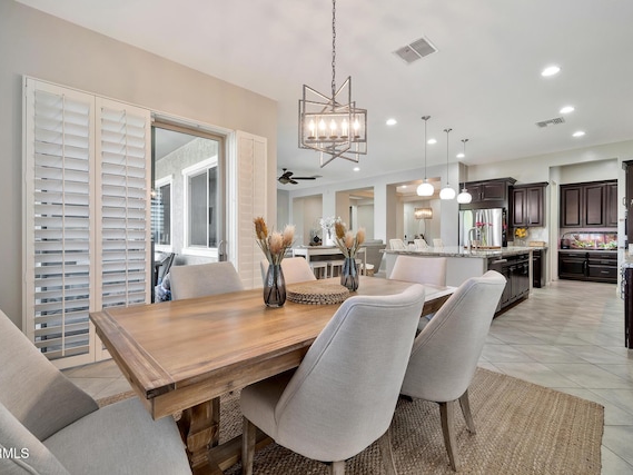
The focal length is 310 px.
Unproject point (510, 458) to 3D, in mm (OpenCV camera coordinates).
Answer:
(964, 1107, 1580)

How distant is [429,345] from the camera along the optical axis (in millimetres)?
1406

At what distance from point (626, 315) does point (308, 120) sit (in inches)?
133

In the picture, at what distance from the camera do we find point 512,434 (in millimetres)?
1778

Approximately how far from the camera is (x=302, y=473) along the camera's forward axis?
4.75 ft

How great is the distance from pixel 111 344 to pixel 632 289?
13.0 ft

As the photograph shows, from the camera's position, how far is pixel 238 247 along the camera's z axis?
11.3ft

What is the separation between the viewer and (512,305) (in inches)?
191

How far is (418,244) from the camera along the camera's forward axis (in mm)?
5888

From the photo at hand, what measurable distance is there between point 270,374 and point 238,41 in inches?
110

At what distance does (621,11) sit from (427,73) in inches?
56.7

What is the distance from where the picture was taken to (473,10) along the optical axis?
2.39 m

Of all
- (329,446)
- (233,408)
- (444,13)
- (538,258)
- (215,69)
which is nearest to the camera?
(329,446)

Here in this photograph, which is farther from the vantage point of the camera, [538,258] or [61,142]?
[538,258]

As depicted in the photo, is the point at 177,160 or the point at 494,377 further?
the point at 177,160

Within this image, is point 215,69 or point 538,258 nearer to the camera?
point 215,69

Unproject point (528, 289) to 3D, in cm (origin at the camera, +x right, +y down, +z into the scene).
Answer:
(374, 93, 560)

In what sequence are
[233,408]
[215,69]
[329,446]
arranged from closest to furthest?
[329,446] → [233,408] → [215,69]

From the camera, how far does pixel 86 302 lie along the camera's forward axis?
247cm

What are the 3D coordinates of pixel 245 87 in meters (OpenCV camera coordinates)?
(-0.82, -1.72, 3.51)

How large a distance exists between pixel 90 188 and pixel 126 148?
18.4 inches

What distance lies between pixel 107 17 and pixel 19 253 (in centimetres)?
195

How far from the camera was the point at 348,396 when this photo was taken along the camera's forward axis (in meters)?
0.98
